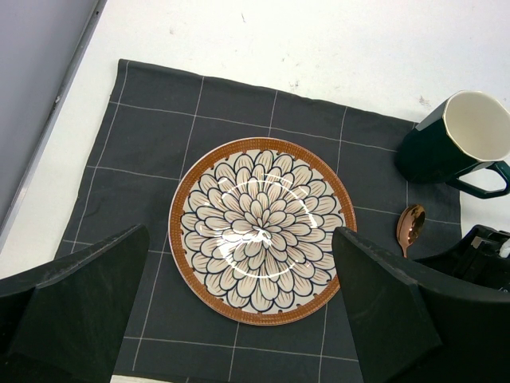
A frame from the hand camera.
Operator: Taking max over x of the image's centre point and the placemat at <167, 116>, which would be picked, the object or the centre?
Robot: The centre.
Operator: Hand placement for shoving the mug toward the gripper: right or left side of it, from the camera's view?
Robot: Right.
